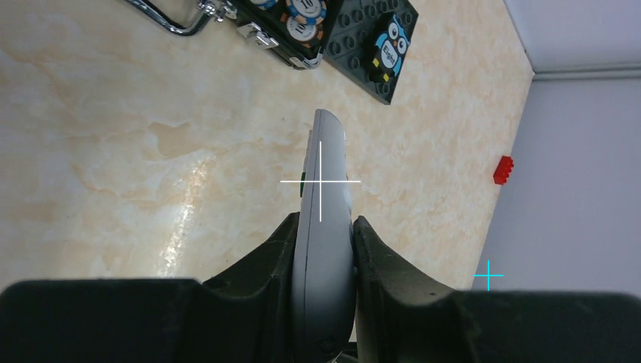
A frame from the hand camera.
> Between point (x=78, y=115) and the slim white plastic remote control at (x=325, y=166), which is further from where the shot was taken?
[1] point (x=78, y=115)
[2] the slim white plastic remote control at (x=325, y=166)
[1] point (x=78, y=115)
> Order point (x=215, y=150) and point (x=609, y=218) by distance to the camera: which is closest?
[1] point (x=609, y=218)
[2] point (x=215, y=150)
[2] point (x=215, y=150)
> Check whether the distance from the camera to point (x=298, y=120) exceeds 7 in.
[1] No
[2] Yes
[2] Yes
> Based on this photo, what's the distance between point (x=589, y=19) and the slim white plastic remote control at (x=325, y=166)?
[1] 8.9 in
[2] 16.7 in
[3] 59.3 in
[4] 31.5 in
[4] 31.5 in
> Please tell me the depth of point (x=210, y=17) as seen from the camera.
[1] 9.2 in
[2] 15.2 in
[1] 9.2 in
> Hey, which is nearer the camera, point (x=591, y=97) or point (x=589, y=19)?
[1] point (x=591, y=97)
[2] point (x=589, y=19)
[2] point (x=589, y=19)
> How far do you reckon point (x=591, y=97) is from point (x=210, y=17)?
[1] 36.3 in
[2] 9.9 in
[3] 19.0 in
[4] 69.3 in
[1] 36.3 in
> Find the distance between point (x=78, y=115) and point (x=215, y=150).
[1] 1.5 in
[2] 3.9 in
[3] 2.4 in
[2] 3.9 in
